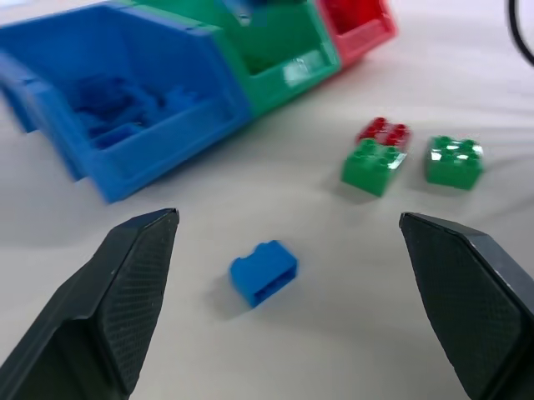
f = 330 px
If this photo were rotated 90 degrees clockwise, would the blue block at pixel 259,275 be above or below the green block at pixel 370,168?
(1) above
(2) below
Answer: (1)
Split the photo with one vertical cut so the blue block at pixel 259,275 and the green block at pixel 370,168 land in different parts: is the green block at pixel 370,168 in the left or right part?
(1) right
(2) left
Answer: (1)
